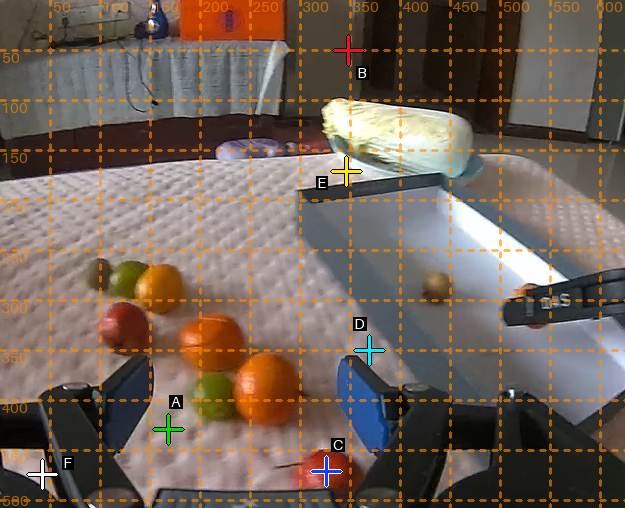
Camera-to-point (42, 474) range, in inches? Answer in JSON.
{"estimate_in": 7.3}
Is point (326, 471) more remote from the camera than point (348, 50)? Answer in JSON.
{"estimate": false}
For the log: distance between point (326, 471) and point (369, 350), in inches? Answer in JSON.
{"estimate_in": 4.8}
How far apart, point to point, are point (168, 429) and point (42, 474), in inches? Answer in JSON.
{"estimate_in": 3.0}
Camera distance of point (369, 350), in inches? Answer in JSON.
{"estimate_in": 11.9}
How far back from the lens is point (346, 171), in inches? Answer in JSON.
{"estimate_in": 22.4}
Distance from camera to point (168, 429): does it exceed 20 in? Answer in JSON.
{"estimate": false}
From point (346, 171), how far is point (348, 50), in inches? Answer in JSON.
{"estimate_in": 70.7}
